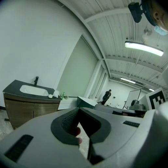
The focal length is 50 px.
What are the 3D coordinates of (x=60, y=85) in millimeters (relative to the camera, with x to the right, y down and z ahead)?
(-678, 34, 1313)

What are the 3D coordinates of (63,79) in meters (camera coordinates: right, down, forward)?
(-0.579, -0.129, 1.344)

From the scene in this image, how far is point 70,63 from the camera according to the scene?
1.338 m

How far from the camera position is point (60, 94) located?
4.681 feet

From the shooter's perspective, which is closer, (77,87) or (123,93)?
(77,87)

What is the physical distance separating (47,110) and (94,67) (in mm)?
2479

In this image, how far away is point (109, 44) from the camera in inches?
61.13

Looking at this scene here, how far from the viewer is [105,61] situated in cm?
258.8

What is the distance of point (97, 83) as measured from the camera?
3266mm

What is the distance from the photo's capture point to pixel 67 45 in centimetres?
90.5

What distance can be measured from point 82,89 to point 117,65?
101.53 inches

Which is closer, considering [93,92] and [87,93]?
[87,93]

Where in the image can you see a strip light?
[143,48]

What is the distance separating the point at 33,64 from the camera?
559 mm

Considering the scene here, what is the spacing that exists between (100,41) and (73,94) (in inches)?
92.61

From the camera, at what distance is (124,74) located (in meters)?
3.143

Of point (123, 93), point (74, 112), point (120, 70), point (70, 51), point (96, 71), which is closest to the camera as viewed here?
point (74, 112)

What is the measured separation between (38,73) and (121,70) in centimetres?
413.2
